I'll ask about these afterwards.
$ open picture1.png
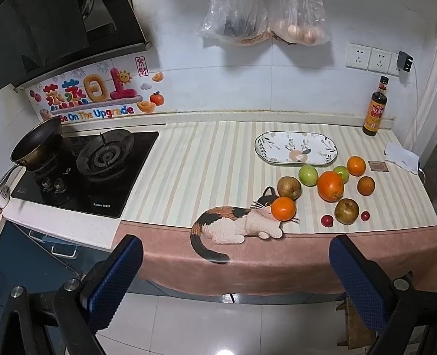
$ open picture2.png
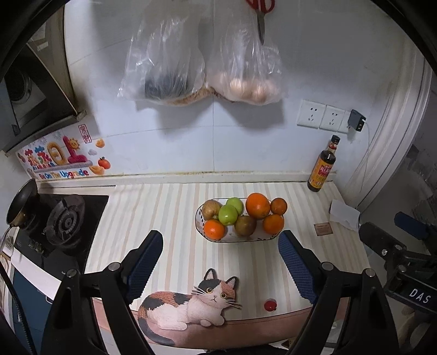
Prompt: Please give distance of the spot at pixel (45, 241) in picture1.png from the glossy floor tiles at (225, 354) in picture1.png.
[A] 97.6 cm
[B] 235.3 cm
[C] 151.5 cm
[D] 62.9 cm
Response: A

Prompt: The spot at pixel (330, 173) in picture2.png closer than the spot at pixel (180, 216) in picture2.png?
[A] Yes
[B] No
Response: B

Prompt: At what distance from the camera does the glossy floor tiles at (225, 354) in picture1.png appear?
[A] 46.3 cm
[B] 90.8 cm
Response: B

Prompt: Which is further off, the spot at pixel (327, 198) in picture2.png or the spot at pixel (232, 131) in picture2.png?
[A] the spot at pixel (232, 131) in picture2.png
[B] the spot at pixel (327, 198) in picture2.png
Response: B

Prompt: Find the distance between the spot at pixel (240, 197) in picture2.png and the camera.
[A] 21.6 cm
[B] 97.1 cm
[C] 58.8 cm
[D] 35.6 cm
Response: C

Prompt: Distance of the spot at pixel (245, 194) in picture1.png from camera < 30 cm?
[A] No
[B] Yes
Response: A

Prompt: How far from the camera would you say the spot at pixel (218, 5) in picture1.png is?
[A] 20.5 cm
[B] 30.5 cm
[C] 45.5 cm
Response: C

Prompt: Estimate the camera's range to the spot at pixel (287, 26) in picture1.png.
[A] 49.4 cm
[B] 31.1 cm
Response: A

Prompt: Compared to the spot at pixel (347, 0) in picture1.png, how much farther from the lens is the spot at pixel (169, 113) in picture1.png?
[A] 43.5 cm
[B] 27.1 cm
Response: A

